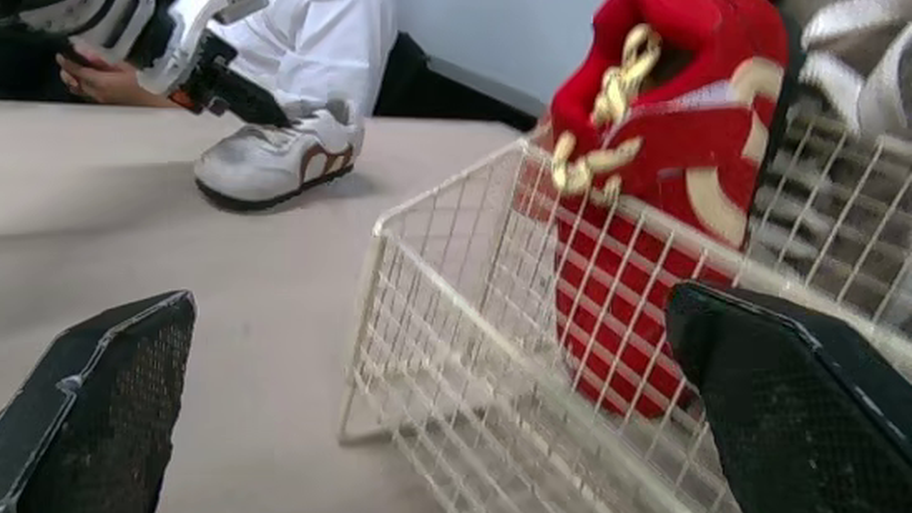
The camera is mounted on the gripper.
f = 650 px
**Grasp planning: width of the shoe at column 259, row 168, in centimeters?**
5.7 cm.

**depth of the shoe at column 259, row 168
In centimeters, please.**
47.4 cm.

